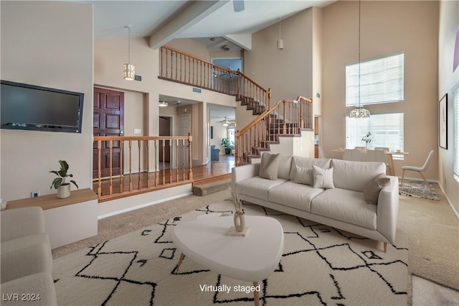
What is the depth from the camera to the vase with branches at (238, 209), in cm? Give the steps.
Edge pixels: (235, 186), (239, 232)
Physical size across the line of sight ≈ 40.1 cm
Apparent size = sqrt((239 - 235)^2 + (232 - 186)^2) = 46 px
Focal length ≈ 210 px
Depth = focal length * physical size / apparent size = 210 * 40.1 / 46 = 183.1 cm
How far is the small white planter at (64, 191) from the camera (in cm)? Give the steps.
Edge pixels: (63, 184), (63, 198)
Physical size across the line of sight ≈ 17.8 cm
Apparent size = 198 - 184 = 14 px
Depth = focal length * physical size / apparent size = 210 * 17.8 / 14 = 267.0 cm
